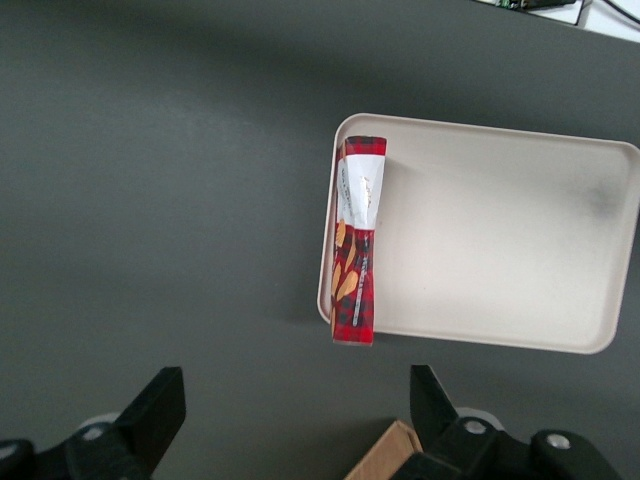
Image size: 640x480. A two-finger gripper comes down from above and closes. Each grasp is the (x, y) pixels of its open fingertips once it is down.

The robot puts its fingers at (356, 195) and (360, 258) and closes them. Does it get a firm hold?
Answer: No

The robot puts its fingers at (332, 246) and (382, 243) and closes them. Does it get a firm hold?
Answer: Yes

